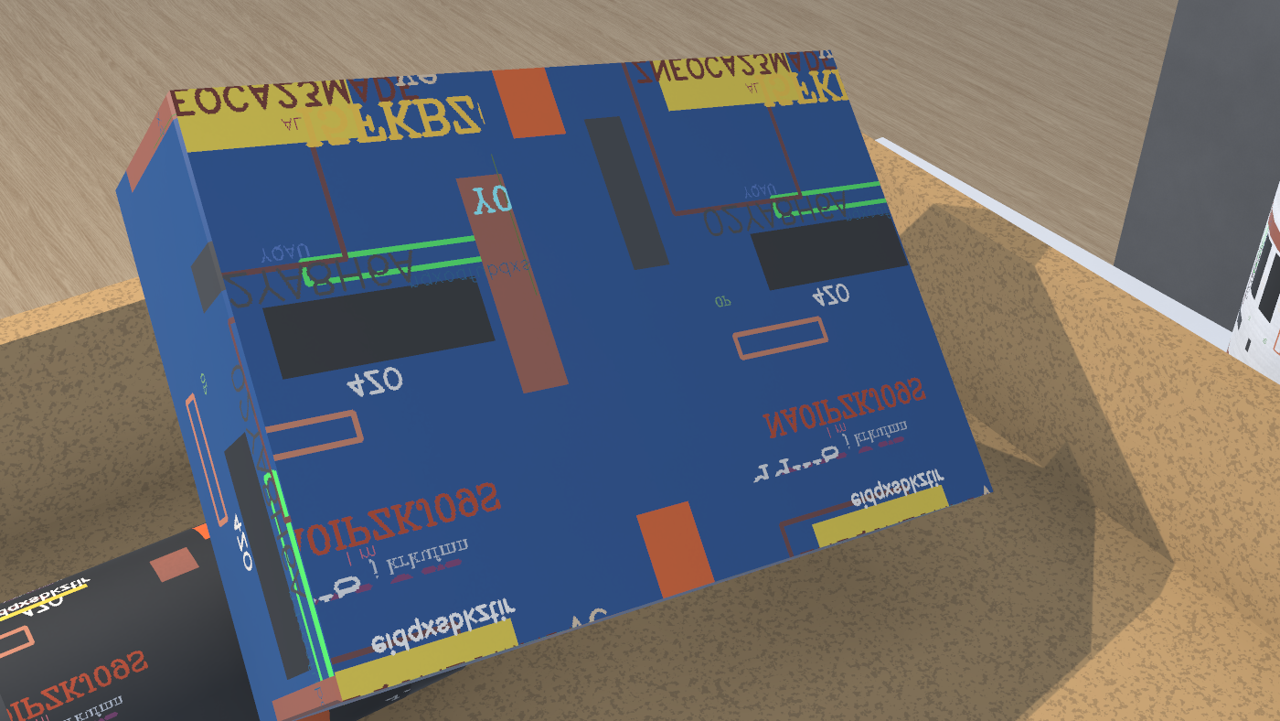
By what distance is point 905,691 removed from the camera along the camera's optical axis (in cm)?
43.0

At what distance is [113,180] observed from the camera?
2.496 meters

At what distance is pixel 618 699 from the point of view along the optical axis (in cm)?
42.6

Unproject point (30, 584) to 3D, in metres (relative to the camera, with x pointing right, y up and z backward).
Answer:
(-0.191, -0.070, -0.460)

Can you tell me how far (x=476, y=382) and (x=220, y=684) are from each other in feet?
0.329

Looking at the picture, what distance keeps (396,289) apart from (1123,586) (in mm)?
257

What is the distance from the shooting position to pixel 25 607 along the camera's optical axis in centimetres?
36.5

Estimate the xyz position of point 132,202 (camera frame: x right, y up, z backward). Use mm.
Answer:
(-127, 40, -368)

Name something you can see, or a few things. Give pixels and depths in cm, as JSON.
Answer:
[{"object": "box", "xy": [528, 350], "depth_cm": 36.1}]

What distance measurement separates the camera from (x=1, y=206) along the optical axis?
242.4 cm

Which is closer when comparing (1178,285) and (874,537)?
(874,537)

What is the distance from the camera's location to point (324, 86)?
35.5 centimetres

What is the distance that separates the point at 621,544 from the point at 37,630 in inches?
5.65

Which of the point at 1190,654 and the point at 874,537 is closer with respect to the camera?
the point at 1190,654

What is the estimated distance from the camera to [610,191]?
1.279 ft

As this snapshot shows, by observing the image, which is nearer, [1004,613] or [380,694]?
[380,694]

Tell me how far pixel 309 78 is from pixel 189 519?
2.455 m

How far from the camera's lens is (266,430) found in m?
0.320
